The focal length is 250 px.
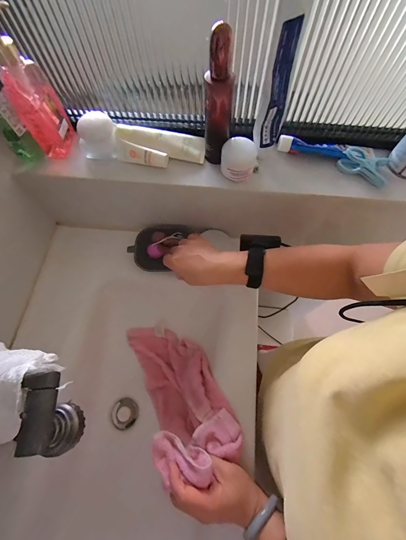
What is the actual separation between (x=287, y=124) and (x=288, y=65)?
5.44 inches

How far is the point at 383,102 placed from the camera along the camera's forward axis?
1.966 feet

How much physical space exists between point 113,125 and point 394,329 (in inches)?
19.34

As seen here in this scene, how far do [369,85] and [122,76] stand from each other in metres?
1.22

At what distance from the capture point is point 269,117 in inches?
15.49

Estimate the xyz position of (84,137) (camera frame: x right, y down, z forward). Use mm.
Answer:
(-199, -224, 423)

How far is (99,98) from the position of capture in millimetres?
1078

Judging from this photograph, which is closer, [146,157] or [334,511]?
[334,511]

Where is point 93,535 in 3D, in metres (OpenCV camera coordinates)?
(-0.174, 0.425, 0.402)

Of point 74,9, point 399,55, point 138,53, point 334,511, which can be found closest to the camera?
point 334,511

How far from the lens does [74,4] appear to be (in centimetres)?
88.1

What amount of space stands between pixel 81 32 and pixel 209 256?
108.3 cm

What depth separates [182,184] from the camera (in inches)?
17.33

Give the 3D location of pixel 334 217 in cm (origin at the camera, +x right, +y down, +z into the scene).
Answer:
(24.1, -9.6, 46.1)

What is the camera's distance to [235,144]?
0.41 m

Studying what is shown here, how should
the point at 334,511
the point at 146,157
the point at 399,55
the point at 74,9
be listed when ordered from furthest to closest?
the point at 74,9, the point at 399,55, the point at 146,157, the point at 334,511

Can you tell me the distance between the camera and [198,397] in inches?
17.68

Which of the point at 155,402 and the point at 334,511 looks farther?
the point at 155,402

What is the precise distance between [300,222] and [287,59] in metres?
0.25

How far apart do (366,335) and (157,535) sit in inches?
20.23

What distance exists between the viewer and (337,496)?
0.18 metres

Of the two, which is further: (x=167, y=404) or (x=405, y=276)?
(x=167, y=404)

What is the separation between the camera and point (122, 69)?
1288 millimetres
